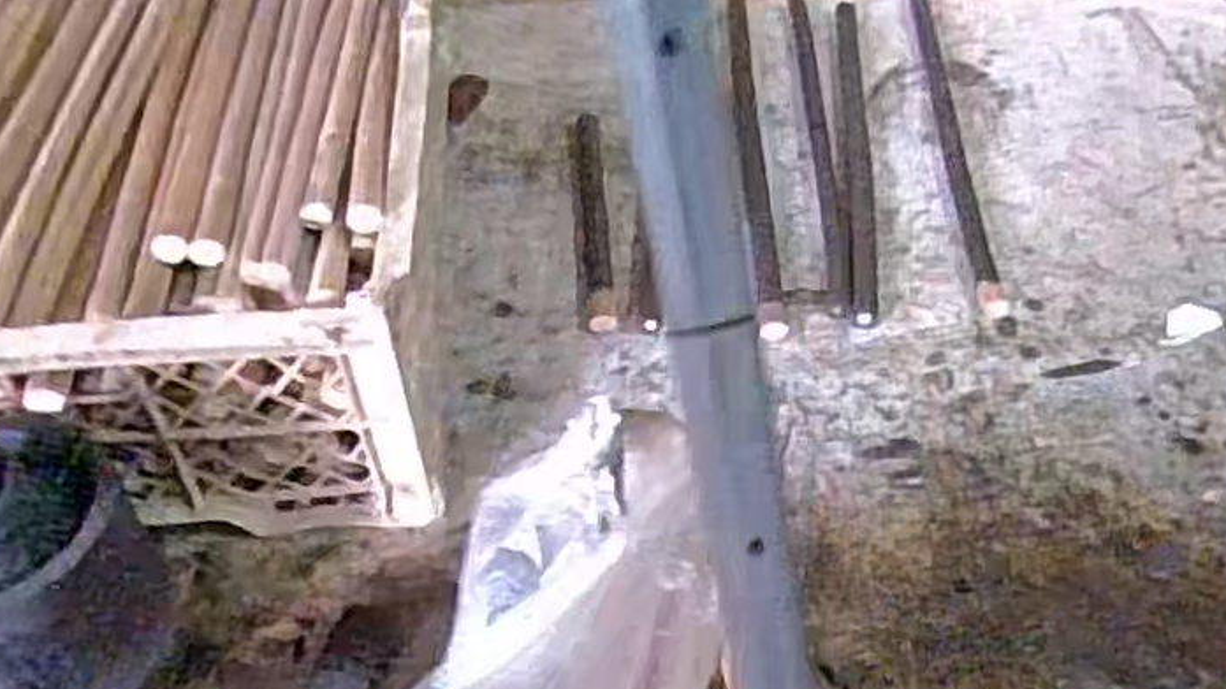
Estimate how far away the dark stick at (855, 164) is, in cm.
75.1
